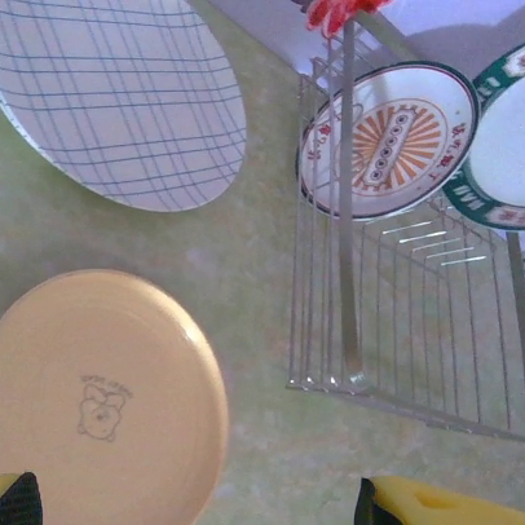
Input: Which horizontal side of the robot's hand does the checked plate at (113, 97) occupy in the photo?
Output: left
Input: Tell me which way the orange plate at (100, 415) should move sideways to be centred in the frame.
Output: right
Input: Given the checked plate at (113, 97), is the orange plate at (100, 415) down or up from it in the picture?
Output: down
